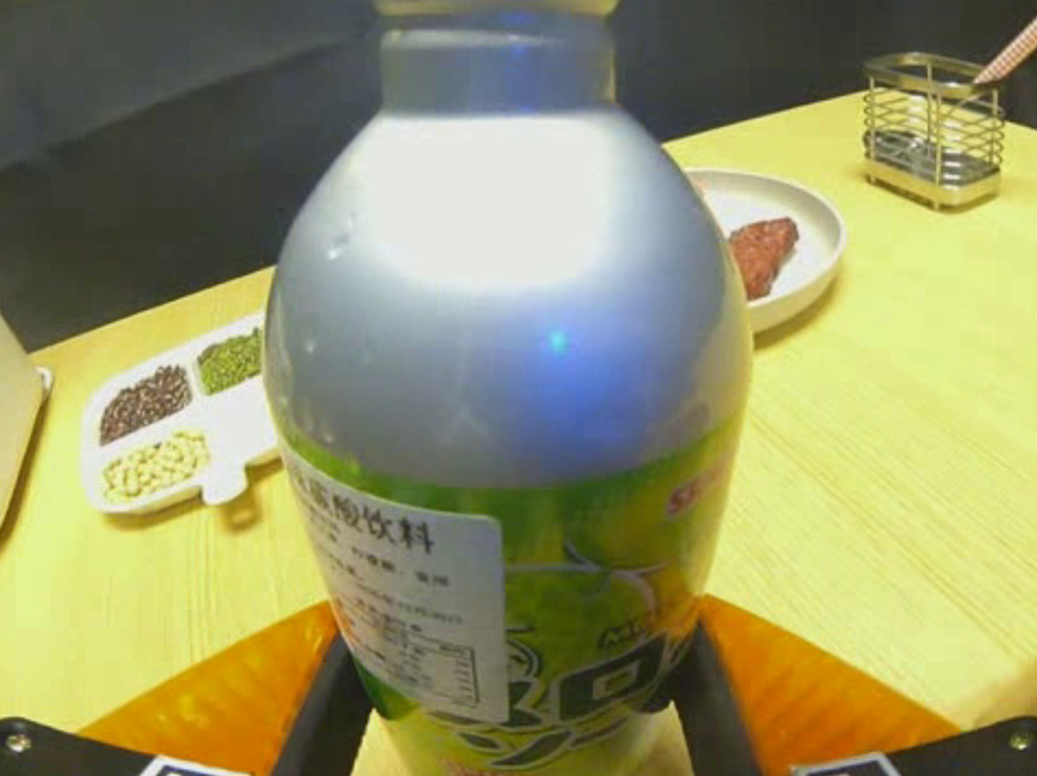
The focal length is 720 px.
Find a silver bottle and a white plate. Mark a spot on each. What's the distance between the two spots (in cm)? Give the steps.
Silver bottle: at (510, 309), depth ~ 7.1 cm
White plate: at (742, 193), depth ~ 45.7 cm
Offset across the image ~ 17.4 cm
Depth offset = 45.7 - 7.1 = 38.6 cm
Straight-line distance = sqrt(offset across the image**2 + depth offset**2) = sqrt(17.4**2 + 38.6**2) = 42.3 cm
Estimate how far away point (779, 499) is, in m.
0.248
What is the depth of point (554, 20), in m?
0.074
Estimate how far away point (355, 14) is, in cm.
54.0
